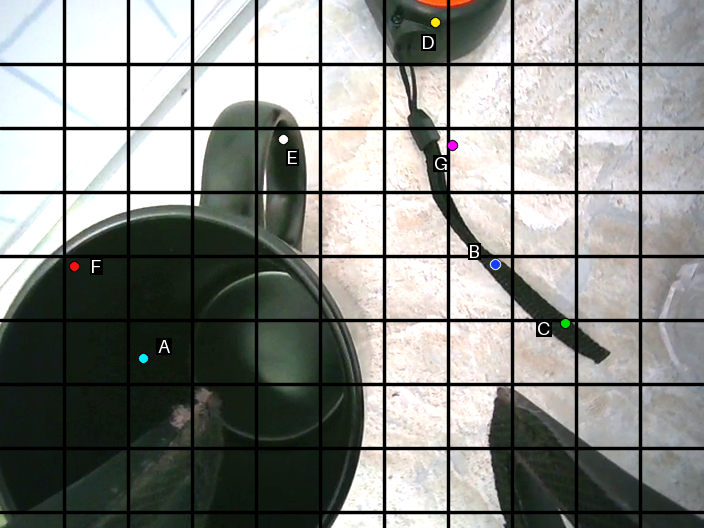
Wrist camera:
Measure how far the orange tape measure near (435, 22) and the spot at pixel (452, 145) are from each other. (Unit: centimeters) 5
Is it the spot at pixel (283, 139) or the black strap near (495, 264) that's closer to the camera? spot at pixel (283, 139)
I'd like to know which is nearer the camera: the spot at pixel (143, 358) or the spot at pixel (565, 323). spot at pixel (143, 358)
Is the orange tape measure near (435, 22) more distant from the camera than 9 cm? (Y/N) Y
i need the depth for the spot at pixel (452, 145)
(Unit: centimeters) 19
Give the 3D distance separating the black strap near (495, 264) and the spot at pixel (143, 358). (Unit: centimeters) 14
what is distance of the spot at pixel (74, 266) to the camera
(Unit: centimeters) 10
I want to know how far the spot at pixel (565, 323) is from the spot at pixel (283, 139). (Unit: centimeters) 13
